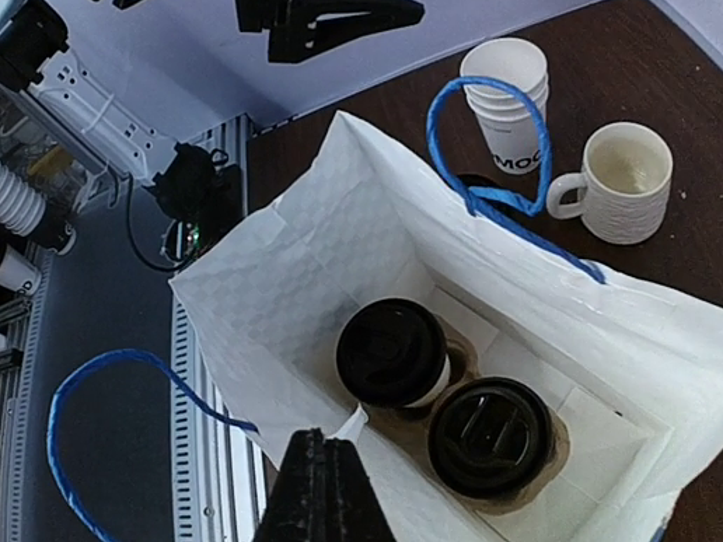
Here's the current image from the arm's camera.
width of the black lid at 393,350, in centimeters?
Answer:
8.6 centimeters
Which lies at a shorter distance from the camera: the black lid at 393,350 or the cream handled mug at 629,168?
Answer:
the black lid
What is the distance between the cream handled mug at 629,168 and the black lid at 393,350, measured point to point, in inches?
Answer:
13.0 inches
